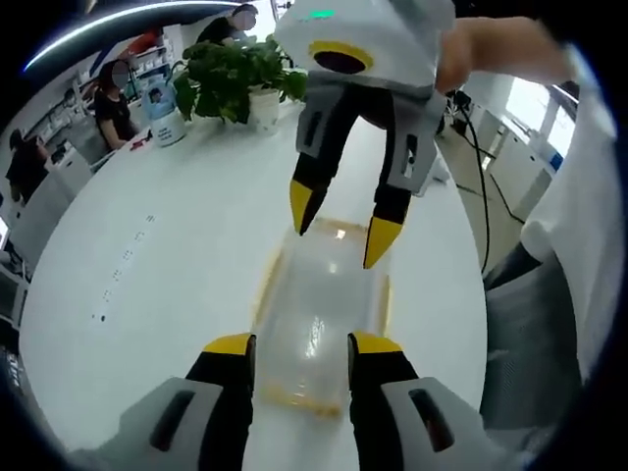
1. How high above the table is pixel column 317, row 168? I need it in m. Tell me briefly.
Its height is 0.148 m.
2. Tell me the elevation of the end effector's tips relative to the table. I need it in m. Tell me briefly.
The tips are 0.107 m up.
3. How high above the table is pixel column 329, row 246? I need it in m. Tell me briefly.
Its height is 0.000 m.
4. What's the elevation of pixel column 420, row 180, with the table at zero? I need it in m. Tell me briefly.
Its height is 0.171 m.
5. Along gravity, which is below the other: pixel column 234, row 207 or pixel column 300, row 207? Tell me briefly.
Pixel column 234, row 207 is lower.
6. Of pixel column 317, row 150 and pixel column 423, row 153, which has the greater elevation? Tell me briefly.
Pixel column 423, row 153 is higher.
